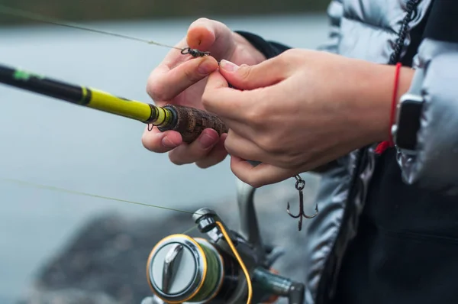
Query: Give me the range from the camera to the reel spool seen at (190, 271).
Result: Approx. 57.7 centimetres.
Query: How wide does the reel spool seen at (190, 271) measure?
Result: Approx. 4.5 centimetres.
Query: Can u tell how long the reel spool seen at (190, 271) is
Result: Approx. 6.3 centimetres.
